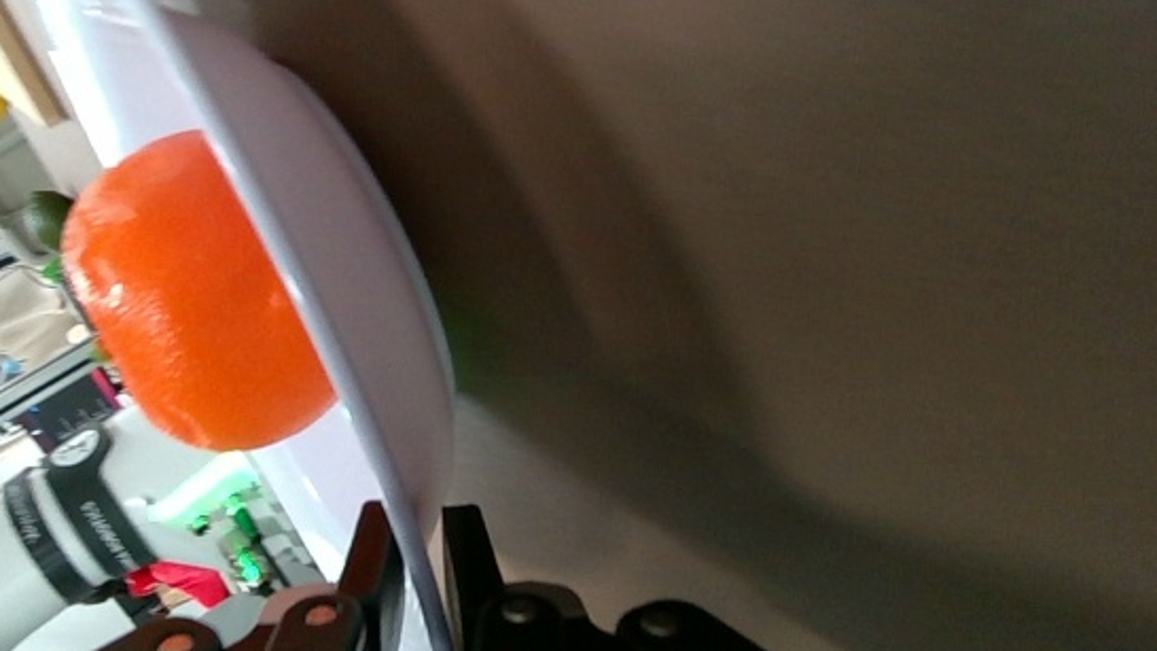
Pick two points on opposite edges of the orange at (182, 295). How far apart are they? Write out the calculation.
Real size ≈ 6.4 cm
Endpoints: (116, 168), (261, 446)
Size in the image = √((261 − 116)² + (446 − 168)²) = 314 px
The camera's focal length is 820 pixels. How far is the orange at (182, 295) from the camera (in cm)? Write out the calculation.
Depth = focal length × real size / size in the image = 820 × 6.4 / 314 = 16.7 cm
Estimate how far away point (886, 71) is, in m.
0.072
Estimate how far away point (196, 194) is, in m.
0.159
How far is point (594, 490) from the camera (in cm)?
17.0
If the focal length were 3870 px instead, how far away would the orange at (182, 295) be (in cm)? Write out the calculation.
Depth = focal length × real size / size in the image = 3870 × 6.4 / 314 = 78.9 cm
